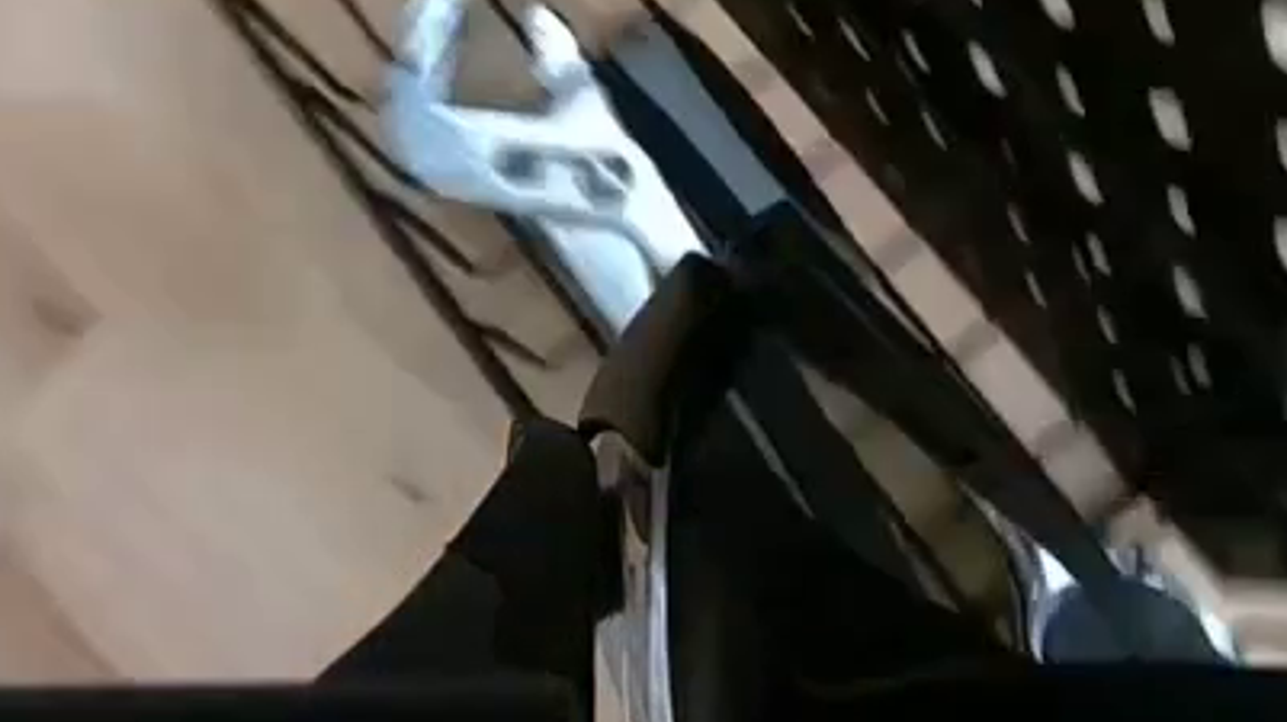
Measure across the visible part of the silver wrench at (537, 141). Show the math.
Real size ≈ 4.2 cm
Edges: (468, 206), (598, 85)
Size in the image = √((598 − 468)² + (206 − 85)²) = 178 px
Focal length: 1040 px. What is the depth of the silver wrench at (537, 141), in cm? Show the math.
Distance from the camera = focal length × real size ÷ size in the image = 1040 × 4.2 ÷ 178 = 24.5 cm
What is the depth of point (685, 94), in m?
0.23
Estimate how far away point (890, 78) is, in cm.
22.5
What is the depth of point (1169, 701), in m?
0.04
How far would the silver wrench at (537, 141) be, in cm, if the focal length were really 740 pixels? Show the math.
Distance from the camera = focal length × real size ÷ size in the image = 740 × 4.2 ÷ 178 = 17.5 cm
